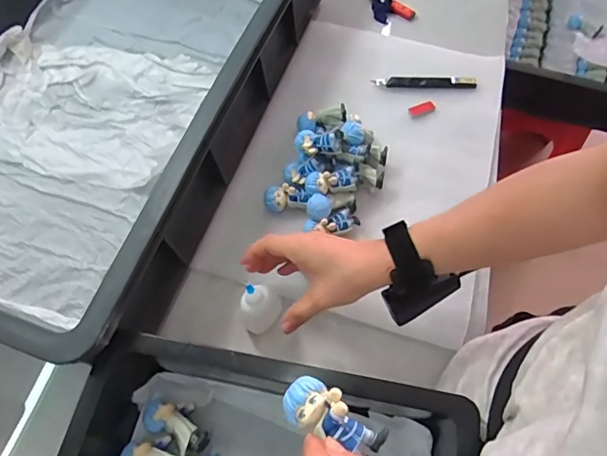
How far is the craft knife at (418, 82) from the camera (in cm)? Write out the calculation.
Opposite edges: (371, 82), (476, 83)
Physical size across the line of sight: about 14.3 cm
Size in pixels = sqrt((476 - 371)^2 + (83 - 82)^2) = 105 px
Focal length: about 460 px
Depth = focal length * physical size / size in pixels = 460 * 14.3 / 105 = 62.6 cm
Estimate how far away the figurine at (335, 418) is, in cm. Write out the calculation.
Opposite edges: (283, 394), (386, 440)
Physical size across the line of sight: about 6.6 cm
Size in pixels = sqrt((386 - 283)^2 + (440 - 394)^2) = 113 px
Depth = focal length * physical size / size in pixels = 460 * 6.6 / 113 = 26.9 cm
